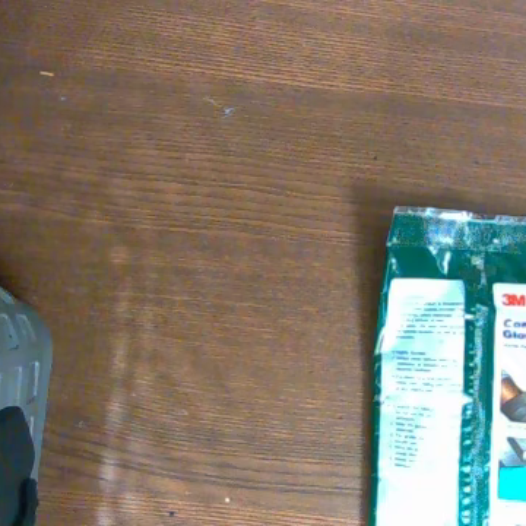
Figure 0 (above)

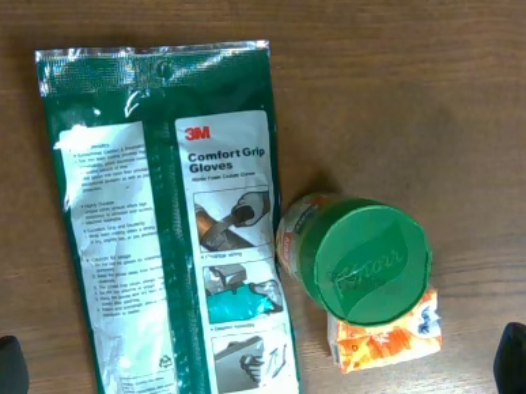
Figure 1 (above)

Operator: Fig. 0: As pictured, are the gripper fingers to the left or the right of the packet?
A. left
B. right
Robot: A
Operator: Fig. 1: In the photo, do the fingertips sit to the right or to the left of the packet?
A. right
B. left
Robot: A
